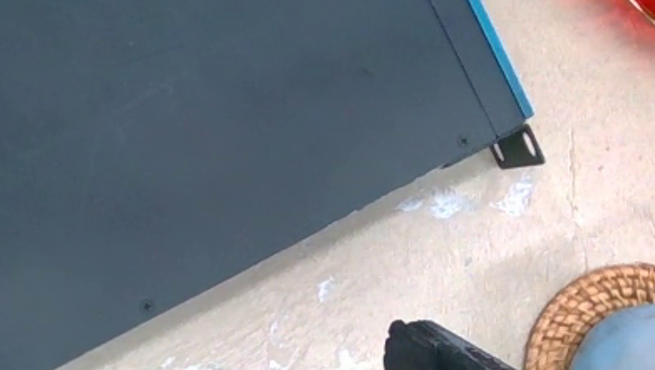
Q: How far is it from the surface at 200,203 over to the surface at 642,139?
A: Looks like 0.232 metres.
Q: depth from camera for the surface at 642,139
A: Its depth is about 0.392 metres.
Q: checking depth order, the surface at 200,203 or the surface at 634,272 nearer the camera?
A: The surface at 200,203, it seems.
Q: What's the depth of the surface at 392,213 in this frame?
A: Depth: 0.363 metres.
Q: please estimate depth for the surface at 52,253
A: The depth is 0.286 metres.
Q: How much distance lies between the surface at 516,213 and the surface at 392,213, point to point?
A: I'd say 0.064 metres.
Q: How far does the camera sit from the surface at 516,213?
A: I'd say 0.377 metres.
